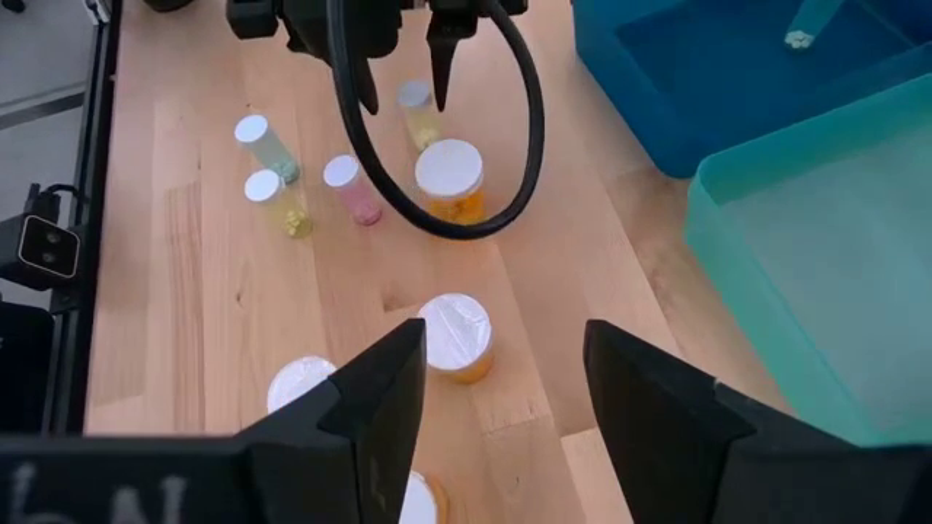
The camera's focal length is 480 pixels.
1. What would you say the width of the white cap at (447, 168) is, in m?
About 0.044 metres, judging by the image.
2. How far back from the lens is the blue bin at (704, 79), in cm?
Maybe 40.0 centimetres.
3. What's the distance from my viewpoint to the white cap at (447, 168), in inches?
The white cap at (447, 168) sits about 12.5 inches away.
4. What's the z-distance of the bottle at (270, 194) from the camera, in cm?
Its depth is about 33.2 centimetres.
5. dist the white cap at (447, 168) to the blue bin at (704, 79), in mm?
roughly 248 millimetres
